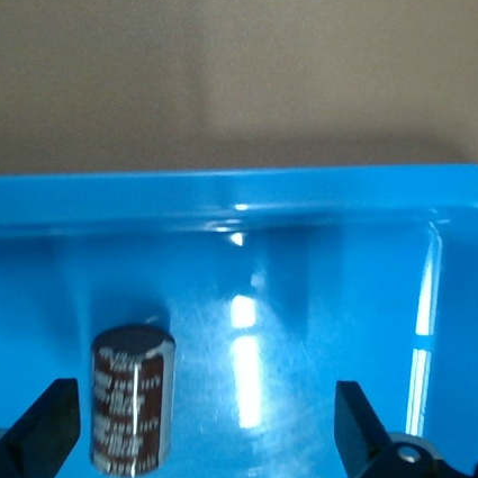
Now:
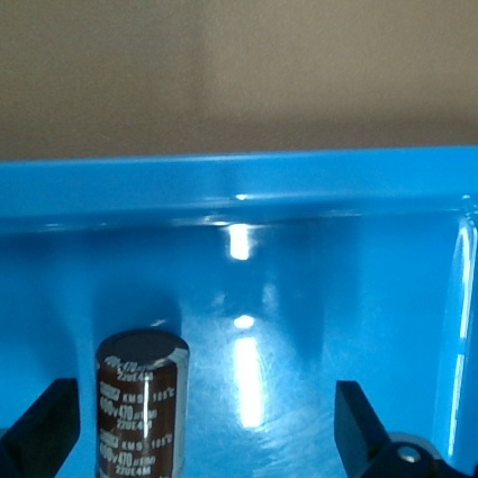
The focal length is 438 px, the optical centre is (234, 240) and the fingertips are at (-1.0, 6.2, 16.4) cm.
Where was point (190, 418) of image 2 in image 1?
[176, 406]
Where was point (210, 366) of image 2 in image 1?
[196, 359]
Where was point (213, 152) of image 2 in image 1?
[200, 167]
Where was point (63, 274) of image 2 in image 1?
[65, 274]
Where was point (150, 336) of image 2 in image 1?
[141, 331]
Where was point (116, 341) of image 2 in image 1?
[110, 334]
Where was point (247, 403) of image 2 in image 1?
[230, 393]
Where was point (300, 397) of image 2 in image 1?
[279, 389]
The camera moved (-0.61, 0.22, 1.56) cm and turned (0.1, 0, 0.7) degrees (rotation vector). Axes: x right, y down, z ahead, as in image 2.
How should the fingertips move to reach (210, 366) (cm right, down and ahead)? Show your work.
Match in image 1: (196, 359)
Lens distortion: small
Corrected for the turn = (196, 359) rotated by (-0.1, 0, -0.7) degrees = (197, 360)
Disparity in x = 197 - 210 = -13 px
Pixels from centre = 197 - 234 = -37 px
Depth = (focal length * move right - pixels from centre * move ahead) / disparity = (438 * (-0.61) - (-37) * 1.56) / (-13) = (-267.18 - (-57.72)) / (-13) = -209.46 / (-13) = 16.1 cm
Right of the camera = (x - centre x) * depth / focal length = (210 - 234) * 16.1 / 438 = -0.9 cm
Down from the camera = (y - centre y) * depth / focal length = (366 - 240) * 16.1 / 438 = 4.6 cm
Offset = (right, down, depth) - fingertips = (-0.9, 4.6, 16.1) - (-1.0, 6.2, 16.4) = (0.1, -1.6, -0.3) cm
Between the fingers? maybe
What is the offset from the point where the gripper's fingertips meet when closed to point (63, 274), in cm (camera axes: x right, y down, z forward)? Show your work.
Match in image 1: (65, 274)
Lens distortion: small
Corrected for the turn = (65, 274) rotated by (-0.1, 0, -0.7) degrees = (65, 277)
Disparity in y = 277 - 274 = 3 px, too small to triangulate
Depth by eye ~ 14.7 cm
Right of the camera = (x - centre x) * depth / focal length = (63 - 234) * 14.7 / 438 = -5.7 cm
Down from the camera = (y - centre y) * depth / focal length = (274 - 240) * 14.7 / 438 = 1.1 cm
Offset = (right, down, depth) - fingertips = (-5.7, 1.1, 14.7) - (-1.0, 6.2, 16.4) = (-4.7, -5.1, -1.7) cm
Between the fingers? no
